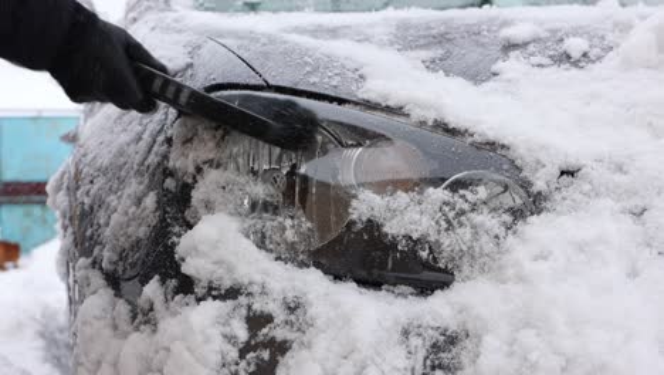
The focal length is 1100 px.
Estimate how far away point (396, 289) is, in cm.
165.3
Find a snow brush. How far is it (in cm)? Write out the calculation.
Pixel: (231, 115)
Opposite edges: (139, 81), (314, 137)
Size in pixels = √((314 − 139)² + (137 − 81)²) = 184 px
Actual size ≈ 29.0 cm
Distance from the camera = focal length × actual size / size in pixels = 1100 × 29.0 / 184 = 173.4 cm
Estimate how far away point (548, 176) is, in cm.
167.9
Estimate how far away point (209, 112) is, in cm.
177.1
